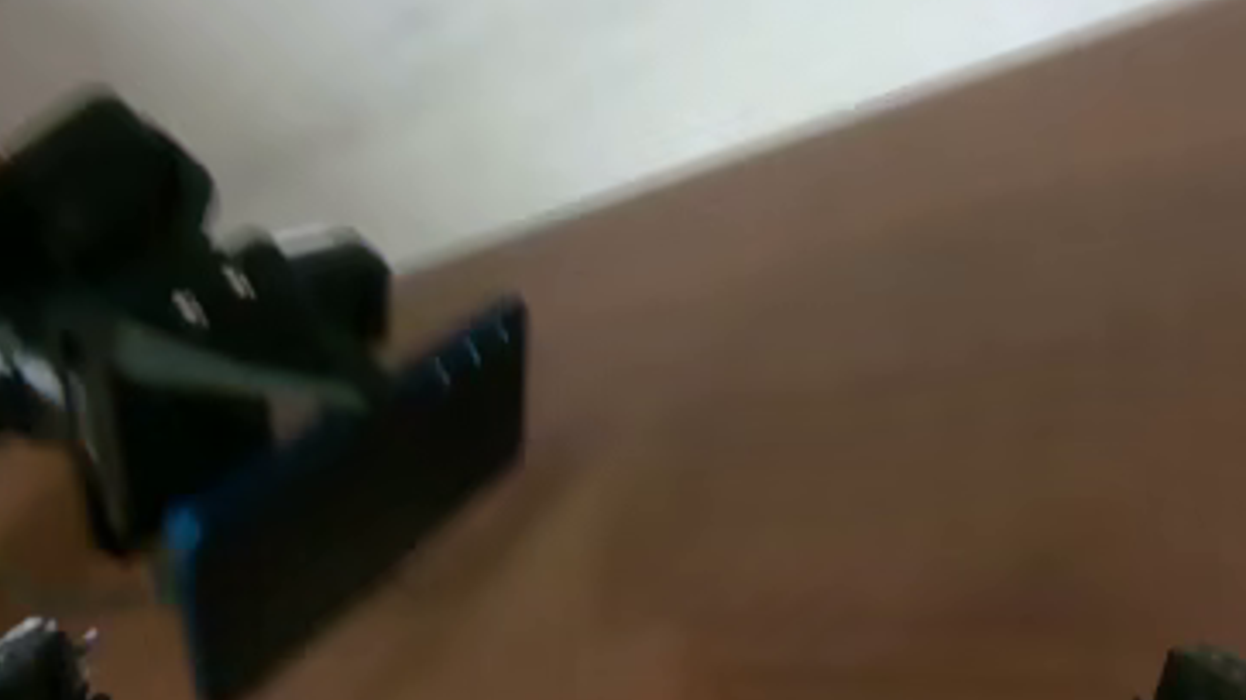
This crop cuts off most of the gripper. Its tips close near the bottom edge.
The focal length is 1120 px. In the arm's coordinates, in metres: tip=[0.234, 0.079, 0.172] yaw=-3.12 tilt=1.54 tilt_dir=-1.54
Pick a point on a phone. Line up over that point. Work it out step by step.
Phone: at (286, 543)
Spot straight below the gripper: below the picture
Error right in the picture ≈ -0.154 m
Error up in the picture ≈ 0.184 m
Picture right, in the arm's axes = (cos(yaw), sin(yaw)) = (cos(-3.12), sin(-3.12)) = (-1.000, -0.022)
Picture up, in the arm's axes = (-sin(yaw), cos(yaw)) = (0.022, -1.000)
Move = error right × picture right + error up × picture up = -0.154 × (-1.000, -0.022) + 0.184 × (0.022, -1.000) = (0.158, -0.181) m
Goal = tip + move = (0.234, 0.079) + (0.158, -0.181) = (0.392, -0.102) m
Length of the move = √(0.158² + (-0.181)²) = 0.240 m
Lined up already (within 0.02 m)? 0.240 ≥ 0.02, so no
